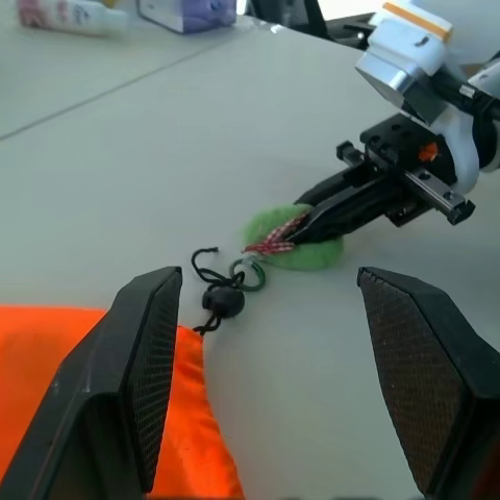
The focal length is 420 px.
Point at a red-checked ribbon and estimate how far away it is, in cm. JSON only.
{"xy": [273, 245], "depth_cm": 24.2}
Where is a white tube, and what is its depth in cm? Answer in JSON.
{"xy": [106, 23], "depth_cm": 50.0}
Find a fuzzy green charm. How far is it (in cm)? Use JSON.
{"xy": [308, 255], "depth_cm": 25.0}
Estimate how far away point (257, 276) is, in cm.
24.1
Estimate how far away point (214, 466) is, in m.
0.14
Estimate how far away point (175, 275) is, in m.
0.10
